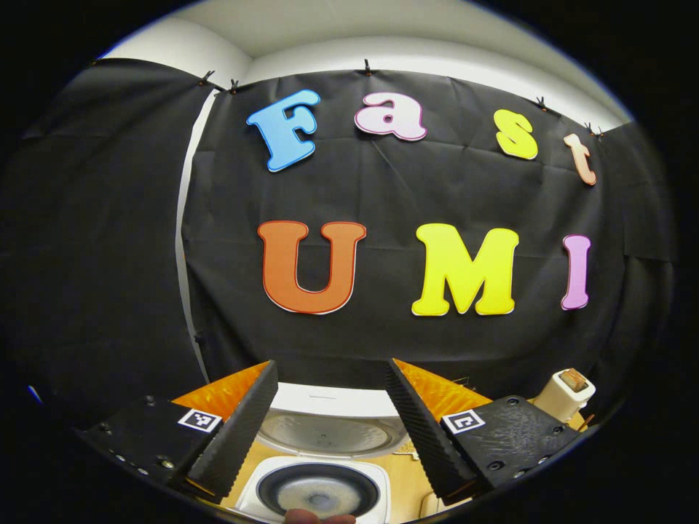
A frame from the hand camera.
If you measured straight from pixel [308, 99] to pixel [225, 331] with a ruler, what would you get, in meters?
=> Approximately 0.907 m.
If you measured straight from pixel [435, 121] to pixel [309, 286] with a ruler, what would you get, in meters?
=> Approximately 0.675 m.
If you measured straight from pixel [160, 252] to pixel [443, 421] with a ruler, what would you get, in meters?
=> Approximately 0.762 m.
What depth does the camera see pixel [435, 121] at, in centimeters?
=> I'd estimate 55.0 cm.
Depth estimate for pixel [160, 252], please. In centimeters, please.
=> 52.4 cm or so.
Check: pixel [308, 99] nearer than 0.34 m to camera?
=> no
